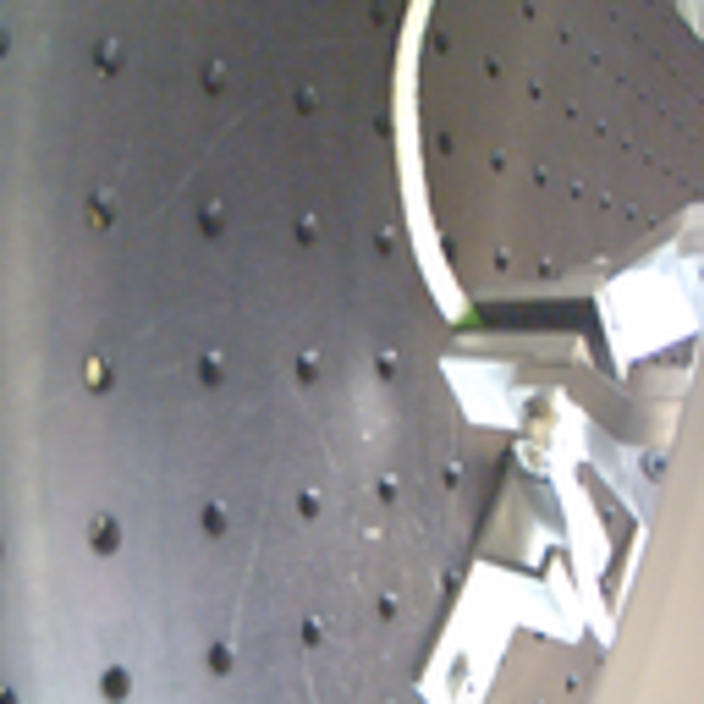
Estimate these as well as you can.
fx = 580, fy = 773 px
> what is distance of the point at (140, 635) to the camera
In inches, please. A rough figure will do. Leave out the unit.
4
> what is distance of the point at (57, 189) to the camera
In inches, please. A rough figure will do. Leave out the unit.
4
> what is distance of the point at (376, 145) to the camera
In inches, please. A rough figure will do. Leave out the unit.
6
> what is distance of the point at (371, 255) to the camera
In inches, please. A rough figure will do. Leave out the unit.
6
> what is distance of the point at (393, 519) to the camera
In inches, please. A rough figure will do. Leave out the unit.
6
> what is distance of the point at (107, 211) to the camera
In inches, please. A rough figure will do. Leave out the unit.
4
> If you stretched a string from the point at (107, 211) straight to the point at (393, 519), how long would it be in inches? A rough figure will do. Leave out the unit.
4
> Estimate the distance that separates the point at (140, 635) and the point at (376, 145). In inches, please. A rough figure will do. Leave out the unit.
4
